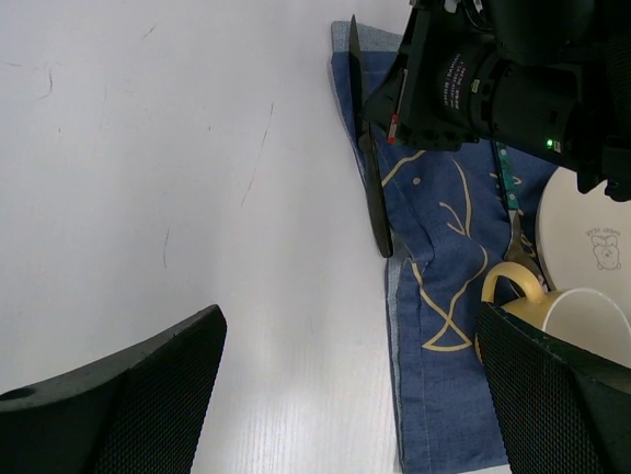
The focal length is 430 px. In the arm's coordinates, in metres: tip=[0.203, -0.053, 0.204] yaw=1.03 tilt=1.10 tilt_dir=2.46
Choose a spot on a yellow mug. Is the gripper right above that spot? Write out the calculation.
Yellow mug: at (581, 315)
Where the gripper would land: (288, 332)
Gap right in the image ≈ 0.209 m
Gap up in the image ≈ 0.010 m
Image right, in the arm's axes = (cos(yaw), sin(yaw)) = (cos(1.03), sin(1.03)) = (0.515, 0.857)
Image up, in the arm's axes = (-sin(yaw), cos(yaw)) = (-0.857, 0.515)
Move = gap right × image right + gap up × image up = 0.209 × (0.515, 0.857) + 0.010 × (-0.857, 0.515) = (0.099, 0.184) m
New position = tip + move = (0.203, -0.053) + (0.099, 0.184) = (0.302, 0.131) m
Distance to move = √(0.099² + 0.184²) = 0.209 m
Lined up (within 0.02 m)? 0.209 ≥ 0.02, so no
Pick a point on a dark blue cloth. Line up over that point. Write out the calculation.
Dark blue cloth: at (449, 218)
Where the gripper would land: (288, 332)
Gap right in the image ≈ 0.124 m
Gap up in the image ≈ 0.090 m
Image right, in the arm's axes = (cos(yaw), sin(yaw)) = (cos(1.03), sin(1.03)) = (0.515, 0.857)
Image up, in the arm's axes = (-sin(yaw), cos(yaw)) = (-0.857, 0.515)
Move = gap right × image right + gap up × image up = 0.124 × (0.515, 0.857) + 0.090 × (-0.857, 0.515) = (-0.013, 0.153) m
New position = tip + move = (0.203, -0.053) + (-0.013, 0.153) = (0.190, 0.100) m
Distance to move = √((-0.013)² + 0.153²) = 0.154 m
Lined up before moving (within 0.02 m)? 0.154 ≥ 0.02, so no
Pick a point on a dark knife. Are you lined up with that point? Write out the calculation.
Dark knife: at (358, 87)
Where the gripper would land: (288, 332)
Gap right in the image ≈ 0.055 m
Gap up in the image ≈ 0.210 m
Image right, in the arm's axes = (cos(yaw), sin(yaw)) = (cos(1.03), sin(1.03)) = (0.515, 0.857)
Image up, in the arm's axes = (-sin(yaw), cos(yaw)) = (-0.857, 0.515)
Move = gap right × image right + gap up × image up = 0.055 × (0.515, 0.857) + 0.210 × (-0.857, 0.515) = (-0.152, 0.155) m
New position = tip + move = (0.203, -0.053) + (-0.152, 0.155) = (0.051, 0.102) m
Distance to move = √((-0.152)² + 0.155²) = 0.217 m
Lined up (within 0.02 m)? 0.217 ≥ 0.02, so no
